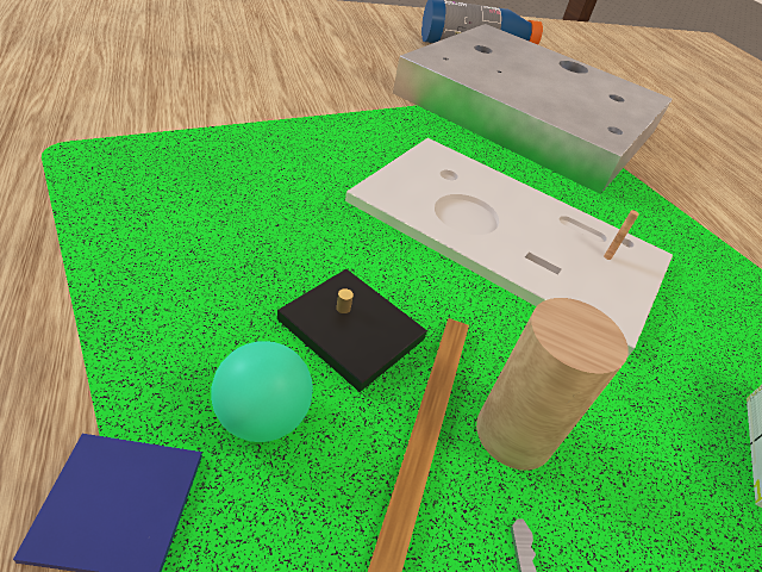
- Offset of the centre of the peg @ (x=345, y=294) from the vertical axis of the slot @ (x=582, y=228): 19.8 cm
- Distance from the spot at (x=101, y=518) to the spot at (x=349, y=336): 13.3 cm
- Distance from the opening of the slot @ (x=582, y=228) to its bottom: 0.4 cm
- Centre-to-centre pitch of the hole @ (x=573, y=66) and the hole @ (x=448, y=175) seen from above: 24.1 cm
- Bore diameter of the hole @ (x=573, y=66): 3.1 cm
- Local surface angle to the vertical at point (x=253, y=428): 10 degrees
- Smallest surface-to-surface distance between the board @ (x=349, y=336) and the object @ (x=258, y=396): 2.4 cm
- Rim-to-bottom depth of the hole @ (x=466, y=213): 0.5 cm
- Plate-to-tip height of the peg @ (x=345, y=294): 1.1 cm
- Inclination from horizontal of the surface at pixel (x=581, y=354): 0 degrees
